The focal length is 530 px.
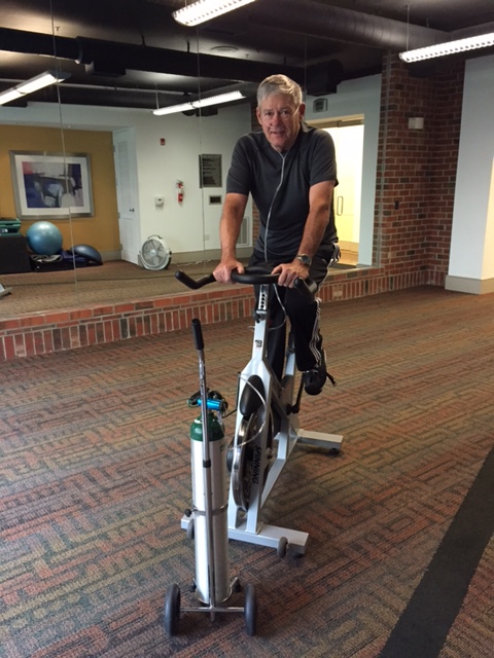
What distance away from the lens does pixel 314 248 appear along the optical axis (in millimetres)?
2027

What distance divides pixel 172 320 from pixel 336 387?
2.11 m

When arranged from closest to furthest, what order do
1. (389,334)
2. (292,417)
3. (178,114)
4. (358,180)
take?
(292,417) < (389,334) < (178,114) < (358,180)

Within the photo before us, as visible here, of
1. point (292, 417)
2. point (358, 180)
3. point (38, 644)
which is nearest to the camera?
point (38, 644)

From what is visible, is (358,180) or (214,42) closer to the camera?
(214,42)

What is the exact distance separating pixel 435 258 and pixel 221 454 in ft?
21.3

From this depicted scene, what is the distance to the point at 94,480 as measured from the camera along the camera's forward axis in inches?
98.7

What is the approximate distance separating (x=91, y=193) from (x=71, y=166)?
359 mm

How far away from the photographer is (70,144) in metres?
5.07

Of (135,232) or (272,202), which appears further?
(135,232)

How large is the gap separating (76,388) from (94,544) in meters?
1.80

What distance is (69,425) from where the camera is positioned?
10.2 feet

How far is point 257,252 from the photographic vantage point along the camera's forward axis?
2420 mm

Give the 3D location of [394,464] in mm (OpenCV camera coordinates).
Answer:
(738, 676, 2633)

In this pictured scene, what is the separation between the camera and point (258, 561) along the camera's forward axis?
1.96 m

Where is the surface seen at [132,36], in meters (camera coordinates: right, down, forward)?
(-1.19, -3.04, 5.46)

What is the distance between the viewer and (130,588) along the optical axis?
1.82m

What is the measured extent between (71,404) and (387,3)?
4895 mm

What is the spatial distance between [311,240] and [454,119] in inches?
232

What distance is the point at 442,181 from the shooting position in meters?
7.09

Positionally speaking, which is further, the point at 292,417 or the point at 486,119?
the point at 486,119

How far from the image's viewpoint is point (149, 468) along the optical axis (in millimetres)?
2613

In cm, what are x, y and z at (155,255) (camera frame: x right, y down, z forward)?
(-107, -86, 619)
